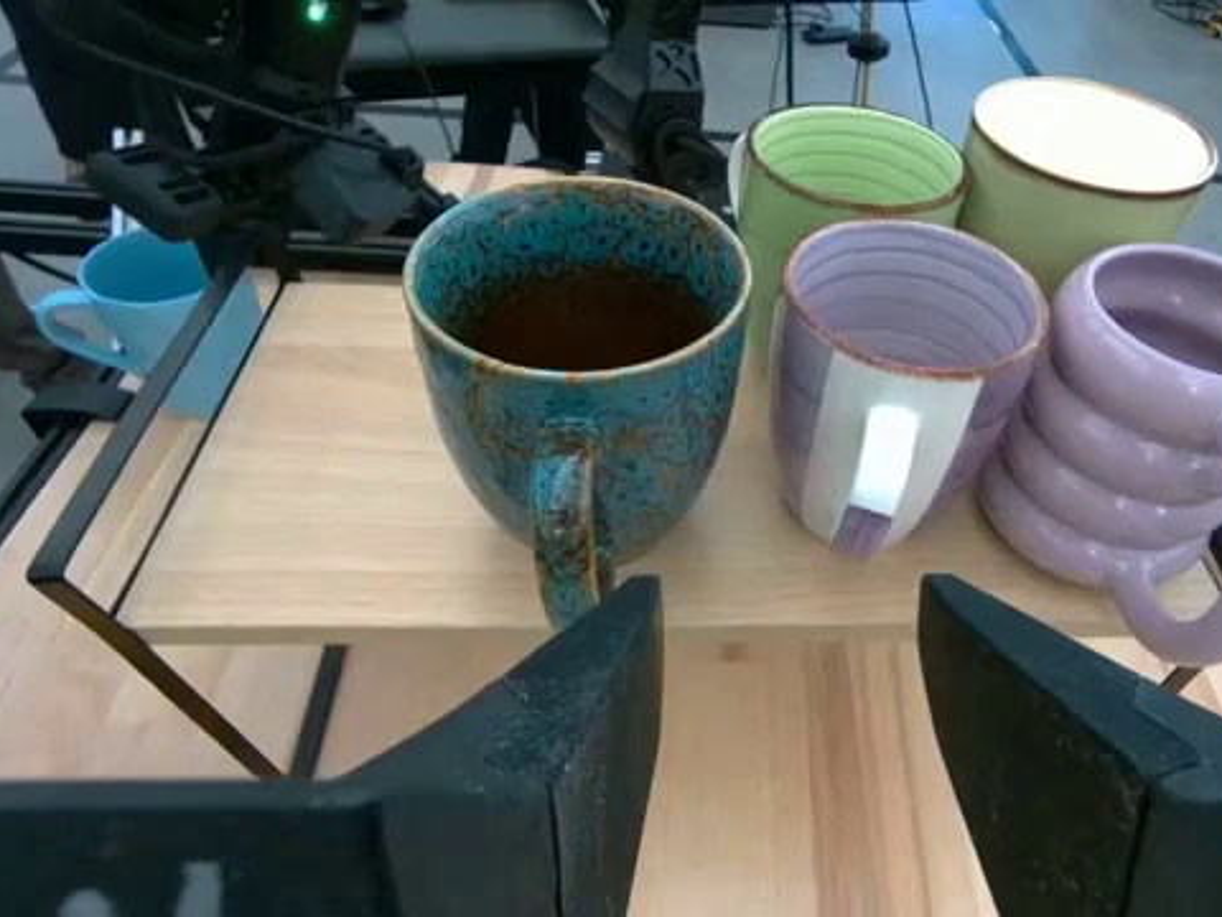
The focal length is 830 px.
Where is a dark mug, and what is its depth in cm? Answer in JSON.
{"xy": [579, 276], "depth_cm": 27.8}
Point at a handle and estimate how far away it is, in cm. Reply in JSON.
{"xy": [1200, 640], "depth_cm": 25.3}
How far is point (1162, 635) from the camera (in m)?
0.270
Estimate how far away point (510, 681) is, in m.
0.074
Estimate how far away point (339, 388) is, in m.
0.355
